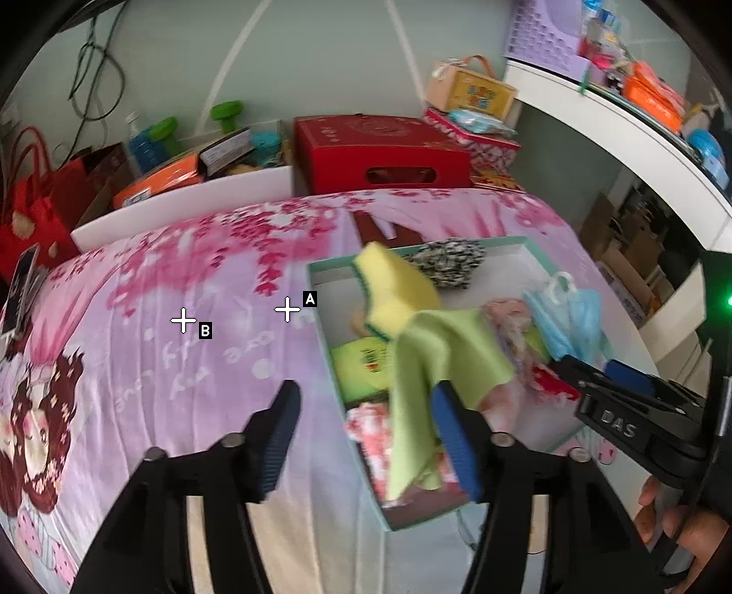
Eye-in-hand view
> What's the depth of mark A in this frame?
10.1 inches.
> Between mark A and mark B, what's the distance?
4.2 inches.
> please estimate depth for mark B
9.2 inches.
